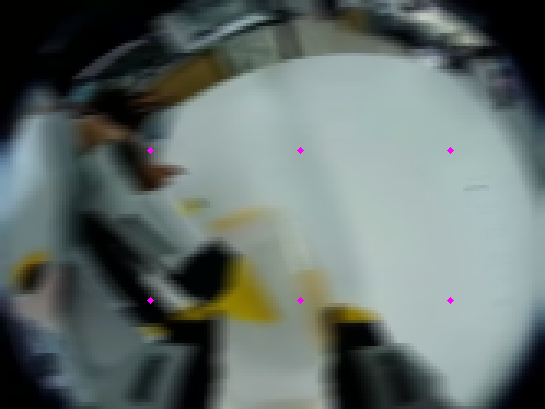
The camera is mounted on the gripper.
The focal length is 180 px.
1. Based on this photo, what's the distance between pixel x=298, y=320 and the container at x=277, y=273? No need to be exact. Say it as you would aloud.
Six centimetres
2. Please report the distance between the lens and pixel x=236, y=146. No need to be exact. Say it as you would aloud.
Twenty-seven centimetres
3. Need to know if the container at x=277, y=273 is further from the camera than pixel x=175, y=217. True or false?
True
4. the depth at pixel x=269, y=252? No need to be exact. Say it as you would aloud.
Twenty centimetres
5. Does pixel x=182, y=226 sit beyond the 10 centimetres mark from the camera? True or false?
False
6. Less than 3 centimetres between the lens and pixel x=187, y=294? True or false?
False
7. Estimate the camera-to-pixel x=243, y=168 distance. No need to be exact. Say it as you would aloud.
Twenty-five centimetres
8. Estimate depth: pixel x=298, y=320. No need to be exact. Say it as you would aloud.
Seventeen centimetres
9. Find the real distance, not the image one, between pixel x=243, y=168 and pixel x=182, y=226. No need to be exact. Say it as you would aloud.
Twenty-one centimetres
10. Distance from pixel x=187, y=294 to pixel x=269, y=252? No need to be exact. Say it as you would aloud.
Fourteen centimetres
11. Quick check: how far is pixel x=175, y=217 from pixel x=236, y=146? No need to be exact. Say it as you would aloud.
Twenty-four centimetres
